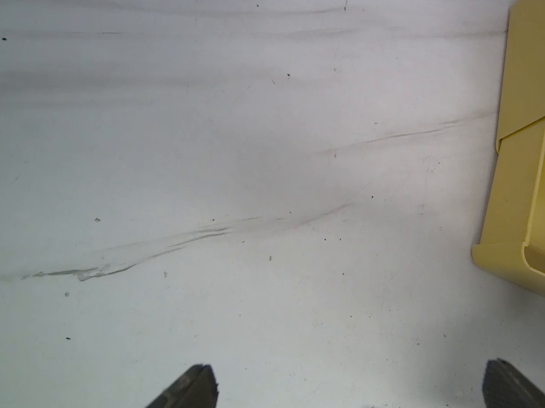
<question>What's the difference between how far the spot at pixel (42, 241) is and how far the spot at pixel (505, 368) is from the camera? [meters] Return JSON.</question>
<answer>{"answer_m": 0.152}</answer>
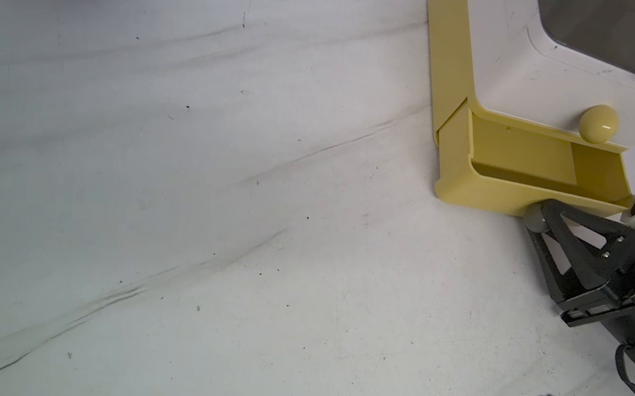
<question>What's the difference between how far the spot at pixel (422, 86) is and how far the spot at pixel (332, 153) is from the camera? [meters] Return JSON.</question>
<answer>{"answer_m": 0.048}</answer>
